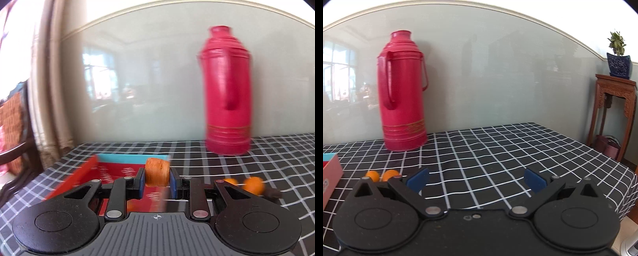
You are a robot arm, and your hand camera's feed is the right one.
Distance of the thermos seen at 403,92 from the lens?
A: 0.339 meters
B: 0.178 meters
A: 0.339 meters
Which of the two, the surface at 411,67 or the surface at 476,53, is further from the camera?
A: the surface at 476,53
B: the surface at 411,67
A: the surface at 476,53
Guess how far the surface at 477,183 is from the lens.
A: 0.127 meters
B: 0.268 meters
B: 0.268 meters
